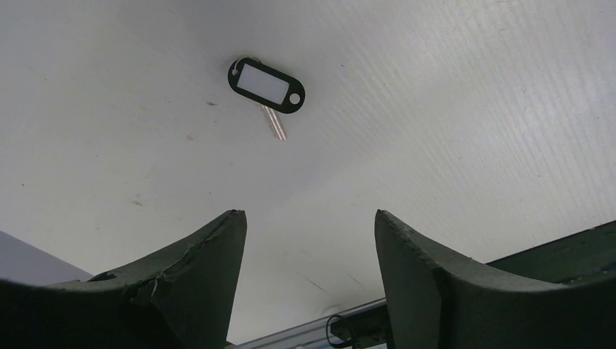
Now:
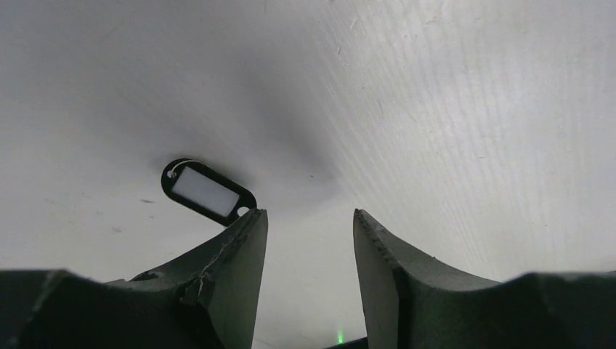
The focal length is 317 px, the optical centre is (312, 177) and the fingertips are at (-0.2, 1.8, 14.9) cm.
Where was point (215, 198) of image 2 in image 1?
[270, 88]
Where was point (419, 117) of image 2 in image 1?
out of view
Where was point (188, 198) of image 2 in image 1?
[249, 91]
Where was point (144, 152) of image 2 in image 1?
[214, 53]
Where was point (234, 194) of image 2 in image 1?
[285, 83]
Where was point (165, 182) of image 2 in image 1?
[231, 80]
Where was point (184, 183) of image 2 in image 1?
[245, 79]
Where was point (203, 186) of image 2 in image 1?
[260, 79]
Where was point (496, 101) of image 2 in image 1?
out of view
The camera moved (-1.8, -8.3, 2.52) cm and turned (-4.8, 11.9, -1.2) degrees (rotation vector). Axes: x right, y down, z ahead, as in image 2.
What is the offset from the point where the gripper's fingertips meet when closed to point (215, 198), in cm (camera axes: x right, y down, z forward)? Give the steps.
Same point in image 1: (270, 88)
Lens distortion: small
With the camera's turn undone = (270, 88) rotated by (4.8, -11.9, 1.2) degrees = (200, 51)
Parallax in y = 51 − 198 = -147 px
Pixels from centre = 51 − 177 = -126 px
Depth = (focal length × move down − pixels from centre × move ahead) ÷ parallax = (317 × (-8.3) − (-126) × 2.52) ÷ (-147) = (-2631.1 − (-317.52)) ÷ (-147) = -2313.58 ÷ (-147) = 15.7 cm
Right of the camera = (x − centre x) × depth ÷ focal length = (215 − 312) × 15.7 ÷ 317 = -4.8 cm
Down from the camera = (y − centre y) × depth ÷ focal length = (198 − 177) × 15.7 ÷ 317 = 1.0 cm
Offset = (right, down, depth) − fingertips = (-4.8, 1.0, 15.7) − (-0.2, 1.8, 14.9) = (-4.6, -0.8, 0.8) cm
Would the fingertips close on that exact spot? maybe
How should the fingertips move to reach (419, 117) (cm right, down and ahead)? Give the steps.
Same point in image 1: out of view, so can't triangulate
Estimated depth ≈ 14.1 cm
Right of the camera = (x − centre x) × depth ÷ focal length = (419 − 312) × 14.1 ÷ 317 = 4.8 cm
Down from the camera = (y − centre y) × depth ÷ focal length = (117 − 177) × 14.1 ÷ 317 = -2.7 cm
Offset = (right, down, depth) − fingertips = (4.8, -2.7, 14.1) − (-0.2, 1.8, 14.9) = (5.0, -4.5, -0.8) cm
Would the fingertips close on that exact spot? no
